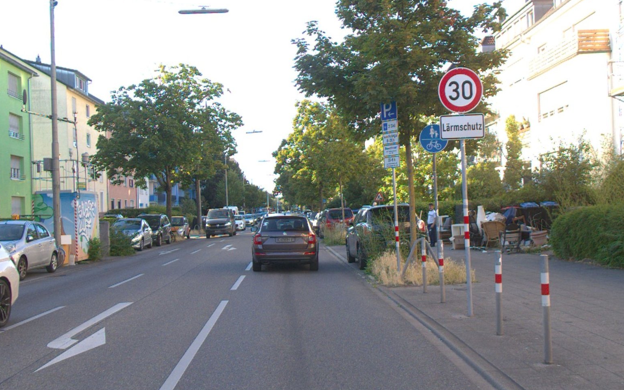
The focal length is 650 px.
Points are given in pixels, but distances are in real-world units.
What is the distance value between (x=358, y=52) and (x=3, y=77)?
1387 inches

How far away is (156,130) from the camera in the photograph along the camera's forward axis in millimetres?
37918

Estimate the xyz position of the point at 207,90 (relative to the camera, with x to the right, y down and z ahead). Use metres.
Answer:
(-6.80, -6.44, 42.30)

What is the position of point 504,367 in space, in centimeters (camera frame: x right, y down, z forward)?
(178, 152, 607)

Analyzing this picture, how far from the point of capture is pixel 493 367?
6.16 metres

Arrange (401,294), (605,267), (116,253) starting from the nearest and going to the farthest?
(401,294) → (605,267) → (116,253)

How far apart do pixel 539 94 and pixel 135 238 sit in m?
20.9

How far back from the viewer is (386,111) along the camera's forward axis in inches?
531

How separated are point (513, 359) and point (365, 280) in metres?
8.10

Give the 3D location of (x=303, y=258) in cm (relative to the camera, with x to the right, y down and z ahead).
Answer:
(-20, 149, 1589)

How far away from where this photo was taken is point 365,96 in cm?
1310

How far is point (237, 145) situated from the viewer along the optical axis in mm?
40645

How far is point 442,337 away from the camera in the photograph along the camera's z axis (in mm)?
7669

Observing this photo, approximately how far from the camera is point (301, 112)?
5094cm

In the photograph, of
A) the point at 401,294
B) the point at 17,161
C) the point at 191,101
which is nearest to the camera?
the point at 401,294

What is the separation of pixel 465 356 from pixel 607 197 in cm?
1170

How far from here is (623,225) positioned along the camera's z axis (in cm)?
1343

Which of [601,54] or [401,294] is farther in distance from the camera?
[601,54]

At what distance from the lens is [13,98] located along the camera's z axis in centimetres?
4536

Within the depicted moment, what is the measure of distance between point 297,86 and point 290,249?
3.82 m

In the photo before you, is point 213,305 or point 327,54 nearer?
point 213,305

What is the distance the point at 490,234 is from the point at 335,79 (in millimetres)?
9420

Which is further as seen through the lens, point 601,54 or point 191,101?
point 191,101
